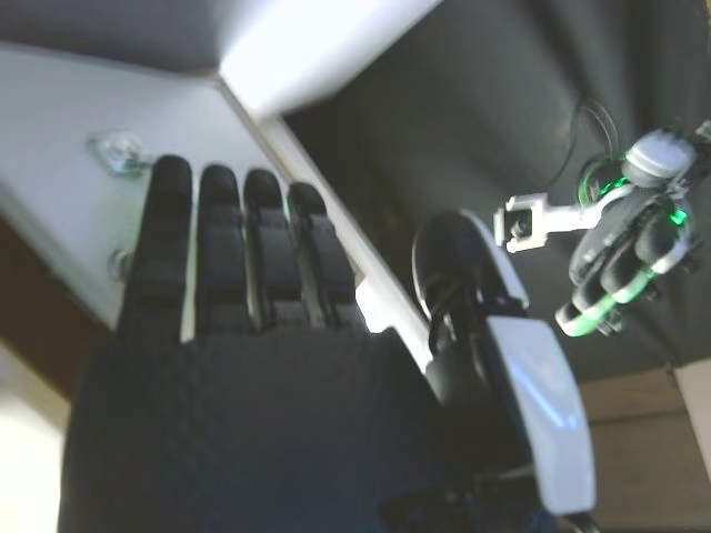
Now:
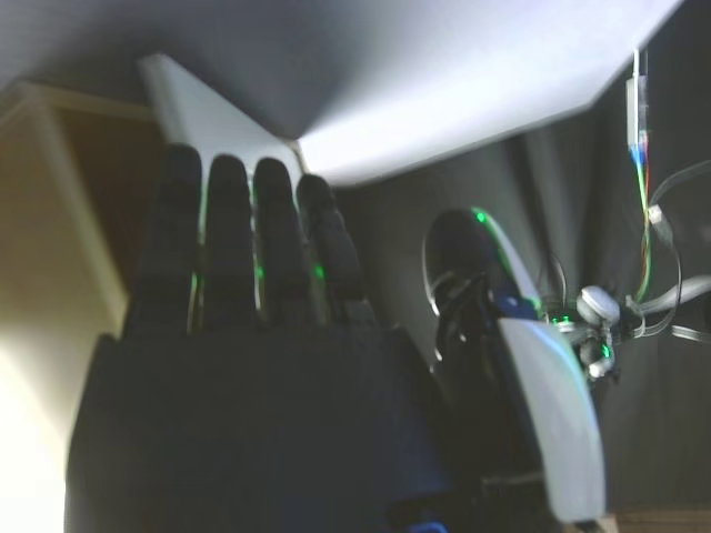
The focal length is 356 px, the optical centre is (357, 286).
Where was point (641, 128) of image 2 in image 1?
out of view
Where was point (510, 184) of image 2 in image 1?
[517, 26]
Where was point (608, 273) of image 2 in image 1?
[669, 98]
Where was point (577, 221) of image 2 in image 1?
[615, 44]
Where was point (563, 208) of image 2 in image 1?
[594, 32]
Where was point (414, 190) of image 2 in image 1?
[404, 77]
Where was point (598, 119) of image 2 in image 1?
out of view
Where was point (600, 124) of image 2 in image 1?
out of view
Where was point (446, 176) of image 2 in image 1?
[435, 45]
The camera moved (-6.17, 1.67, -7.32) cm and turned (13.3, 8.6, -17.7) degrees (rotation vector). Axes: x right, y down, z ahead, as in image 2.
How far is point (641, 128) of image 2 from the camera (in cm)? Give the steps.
Same point in image 1: out of view, so can't triangulate
Depth by eye ≈ 45.8 cm
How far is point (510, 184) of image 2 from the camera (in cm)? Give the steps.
Same point in image 1: (517, 26)
Lens distortion: too large to triangulate
Depth by eye ≈ 87.8 cm
